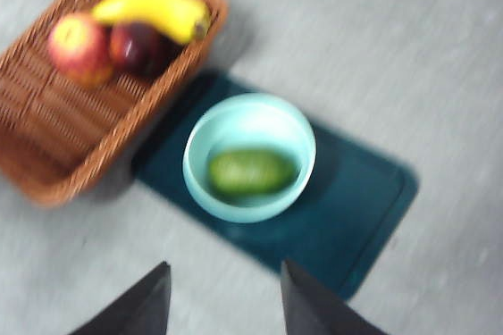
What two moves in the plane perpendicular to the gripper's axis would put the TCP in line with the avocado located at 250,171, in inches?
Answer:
0.9 in right, 2.2 in down
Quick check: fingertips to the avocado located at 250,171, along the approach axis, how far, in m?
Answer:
Around 0.239 m
